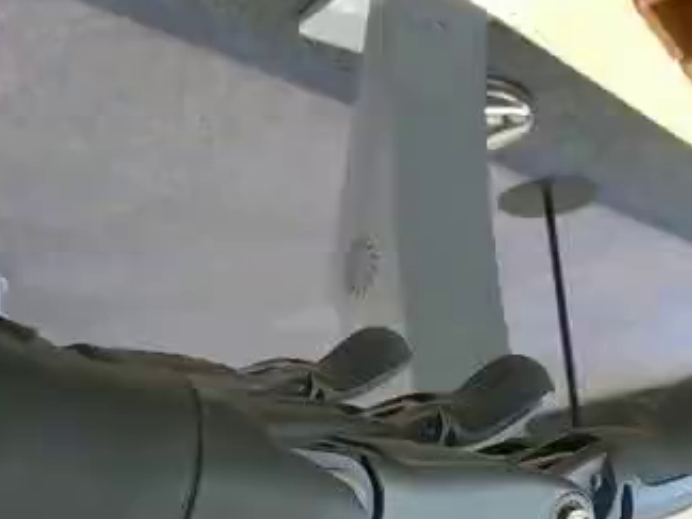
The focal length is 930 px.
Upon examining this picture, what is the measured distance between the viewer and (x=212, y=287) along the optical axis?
10.921 feet

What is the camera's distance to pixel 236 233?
2862 millimetres

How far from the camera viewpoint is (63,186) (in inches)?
98.04

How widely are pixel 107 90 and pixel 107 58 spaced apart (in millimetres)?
134

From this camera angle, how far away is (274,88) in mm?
2020

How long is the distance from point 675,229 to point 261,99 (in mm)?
1663

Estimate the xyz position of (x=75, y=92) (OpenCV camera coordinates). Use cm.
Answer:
(-56.4, -35.7, 202.8)

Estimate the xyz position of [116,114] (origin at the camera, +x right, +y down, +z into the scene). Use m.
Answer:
(-0.501, -0.326, 2.115)

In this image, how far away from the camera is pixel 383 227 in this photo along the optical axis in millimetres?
1459

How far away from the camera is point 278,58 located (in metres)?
1.906

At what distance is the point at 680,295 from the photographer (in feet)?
12.545

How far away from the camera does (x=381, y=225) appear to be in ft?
4.816

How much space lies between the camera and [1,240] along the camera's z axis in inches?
111.01

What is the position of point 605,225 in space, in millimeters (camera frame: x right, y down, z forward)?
(855, -111, 2963)
